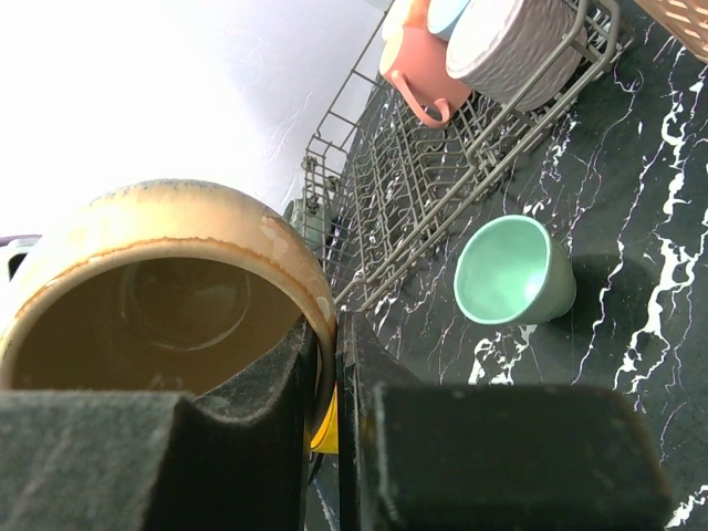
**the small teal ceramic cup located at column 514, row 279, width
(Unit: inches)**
3.6in

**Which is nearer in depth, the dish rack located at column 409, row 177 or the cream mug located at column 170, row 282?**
The cream mug

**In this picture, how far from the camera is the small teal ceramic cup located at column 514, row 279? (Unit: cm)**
36.4cm

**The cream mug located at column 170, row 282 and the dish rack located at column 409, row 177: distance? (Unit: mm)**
493mm

